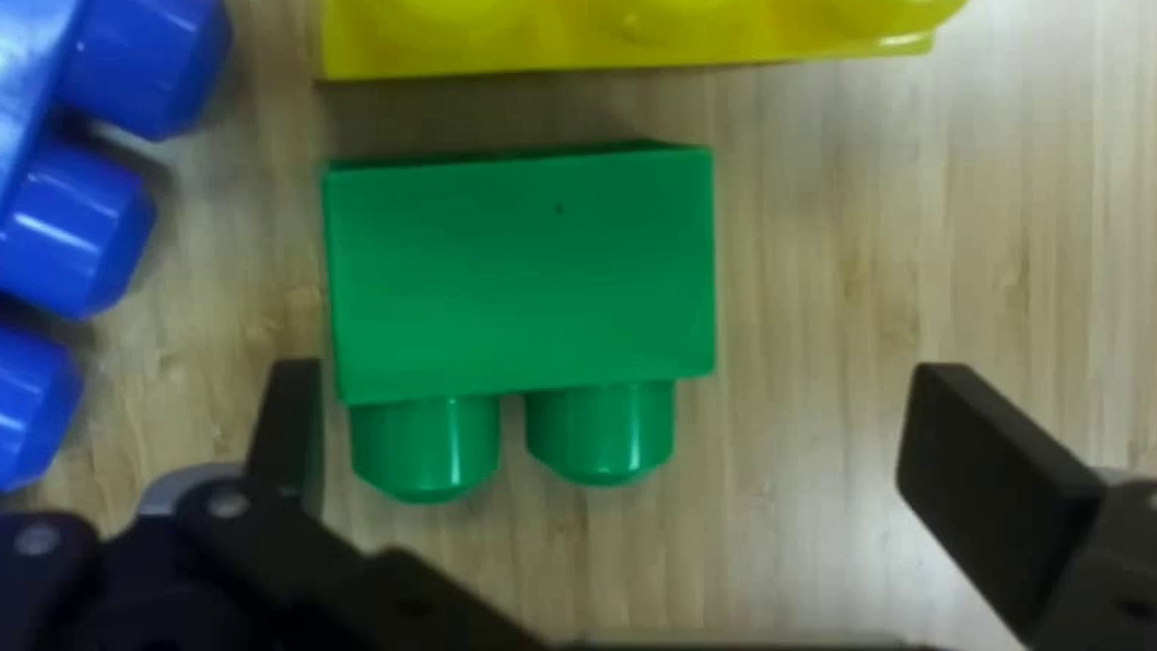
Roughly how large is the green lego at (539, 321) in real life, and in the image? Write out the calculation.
Real size ≈ 6.0 cm
Edges: (333, 336), (714, 310)
Size in pixels = √((714 − 333)² + (336 − 310)²) = 382 px
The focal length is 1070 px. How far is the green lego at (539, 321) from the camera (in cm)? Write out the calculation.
Depth = focal length × real size ÷ size in pixels = 1070 × 6.0 ÷ 382 = 16.8 cm
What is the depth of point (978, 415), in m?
0.140
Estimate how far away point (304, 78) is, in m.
0.190
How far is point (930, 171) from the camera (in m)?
0.205
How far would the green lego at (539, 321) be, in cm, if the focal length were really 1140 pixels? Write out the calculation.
Depth = focal length × real size ÷ size in pixels = 1140 × 6.0 ÷ 382 = 17.9 cm
